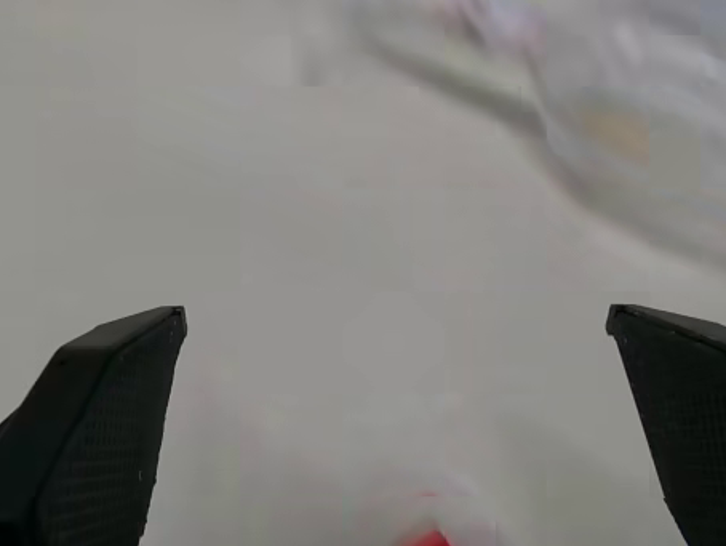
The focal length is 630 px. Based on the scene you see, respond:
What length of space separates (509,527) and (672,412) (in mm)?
57

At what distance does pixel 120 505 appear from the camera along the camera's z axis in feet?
0.24

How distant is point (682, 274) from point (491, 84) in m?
0.10

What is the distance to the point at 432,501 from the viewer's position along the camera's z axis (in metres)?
0.14

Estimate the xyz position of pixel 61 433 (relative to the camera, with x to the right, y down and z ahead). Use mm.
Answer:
(-30, 16, 62)

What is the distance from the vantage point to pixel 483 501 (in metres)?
0.14

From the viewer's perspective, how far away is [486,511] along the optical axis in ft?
0.44

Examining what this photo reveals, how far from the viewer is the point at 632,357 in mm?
98

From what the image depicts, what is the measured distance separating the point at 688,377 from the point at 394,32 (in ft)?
0.69

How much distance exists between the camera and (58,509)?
59 millimetres

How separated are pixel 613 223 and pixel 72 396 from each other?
0.20m

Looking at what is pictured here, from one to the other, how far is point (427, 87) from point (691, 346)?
0.18 meters

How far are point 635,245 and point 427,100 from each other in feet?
0.30

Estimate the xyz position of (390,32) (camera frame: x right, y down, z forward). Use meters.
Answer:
(0.011, -0.098, 0.257)

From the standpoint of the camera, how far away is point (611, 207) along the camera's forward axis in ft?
0.76

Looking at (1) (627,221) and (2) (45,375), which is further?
(1) (627,221)

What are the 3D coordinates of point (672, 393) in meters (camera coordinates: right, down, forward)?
(0.041, 0.016, 0.086)

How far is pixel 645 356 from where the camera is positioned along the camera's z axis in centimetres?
9.4

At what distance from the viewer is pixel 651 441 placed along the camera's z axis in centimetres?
9.3
